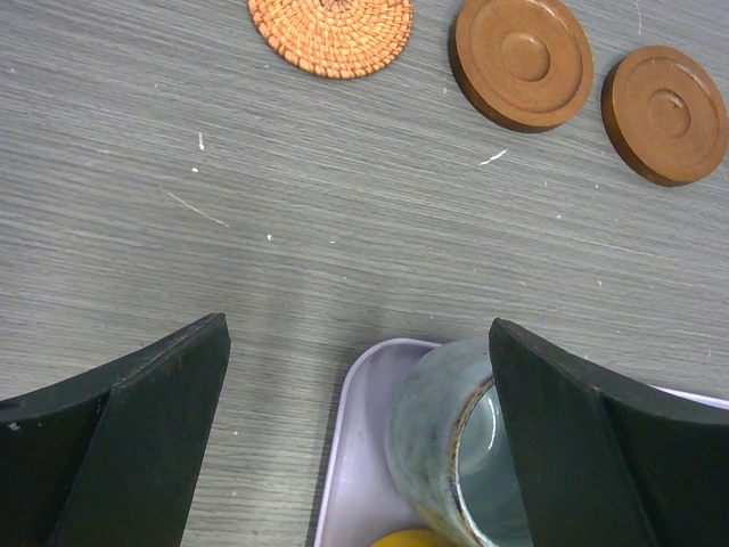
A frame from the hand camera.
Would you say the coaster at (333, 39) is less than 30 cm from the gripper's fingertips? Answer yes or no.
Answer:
Yes.
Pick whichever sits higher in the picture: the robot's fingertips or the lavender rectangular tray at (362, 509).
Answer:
The robot's fingertips.
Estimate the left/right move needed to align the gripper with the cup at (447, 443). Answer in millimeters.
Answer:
right by 34
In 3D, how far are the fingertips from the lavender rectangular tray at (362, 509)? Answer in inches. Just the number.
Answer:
5.7
